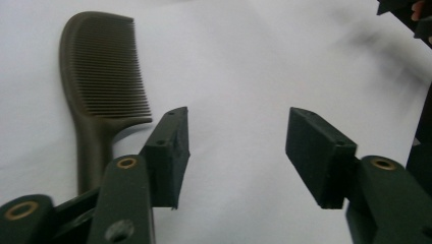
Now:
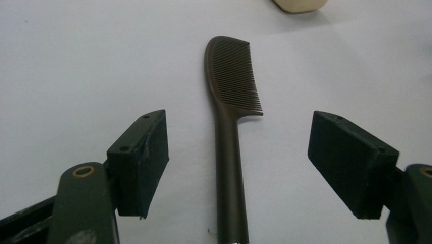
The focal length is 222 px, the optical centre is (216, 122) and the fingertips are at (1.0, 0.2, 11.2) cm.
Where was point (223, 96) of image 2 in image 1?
[89, 104]
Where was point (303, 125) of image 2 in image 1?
[208, 123]
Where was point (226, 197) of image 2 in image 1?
out of view
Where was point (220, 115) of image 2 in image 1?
[83, 136]
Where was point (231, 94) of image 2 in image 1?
[103, 99]
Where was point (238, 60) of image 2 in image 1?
[116, 46]
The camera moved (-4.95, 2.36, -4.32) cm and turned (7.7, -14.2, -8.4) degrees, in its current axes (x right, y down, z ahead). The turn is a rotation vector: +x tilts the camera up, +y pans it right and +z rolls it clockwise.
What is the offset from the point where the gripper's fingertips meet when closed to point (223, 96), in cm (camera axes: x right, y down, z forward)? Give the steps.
Same point in image 1: (89, 104)
Lens distortion: small
Without the rotation = (89, 104) rotated by (-7.7, 14.2, 8.4) degrees = (156, 122)
Disparity in x = 156 - 223 = -67 px
Pixels from centre = 156 - 216 = -60 px
Depth = (focal length · move right - pixels from centre · move ahead) / disparity = (222 · (-4.95) - (-60) · (-4.32)) / (-67) = (-1098.9 - 259.2) / (-67) = -1358.1 / (-67) = 20.3 cm
Right of the camera = (x - centre x) · depth / focal length = (223 - 216) · 20.3 / 222 = 0.6 cm
Down from the camera = (y - centre y) · depth / focal length = (96 - 122) · 20.3 / 222 = -2.4 cm
From the fingertips = (right, down, depth) - fingertips = (0.6, -2.4, 20.3) - (1.0, 0.2, 11.2) = (-0.4, -2.6, 9.1) cm
Is that point where the fingertips would close? no
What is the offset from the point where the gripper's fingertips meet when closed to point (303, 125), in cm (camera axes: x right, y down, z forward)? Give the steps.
Same point in image 1: (208, 123)
Lens distortion: small
Without the rotation = (208, 123) rotated by (-7.7, 14.2, 8.4) degrees = (261, 156)
Disparity in x = 261 - 303 = -42 px
Pixels from centre = 261 - 216 = 45 px
Depth = (focal length · move right - pixels from centre · move ahead) / disparity = (222 · (-4.95) - 45 · (-4.32)) / (-42) = (-1098.9 - (-194.4)) / (-42) = -904.5 / (-42) = 21.5 cm
Right of the camera = (x - centre x) · depth / focal length = (303 - 216) · 21.5 / 222 = 8.4 cm
Down from the camera = (y - centre y) · depth / focal length = (125 - 122) · 21.5 / 222 = 0.3 cm
From the fingertips = (right, down, depth) - fingertips = (8.4, 0.3, 21.5) - (1.0, 0.2, 11.2) = (7.4, 0.1, 10.3) cm
Is that point where the fingertips would close? no
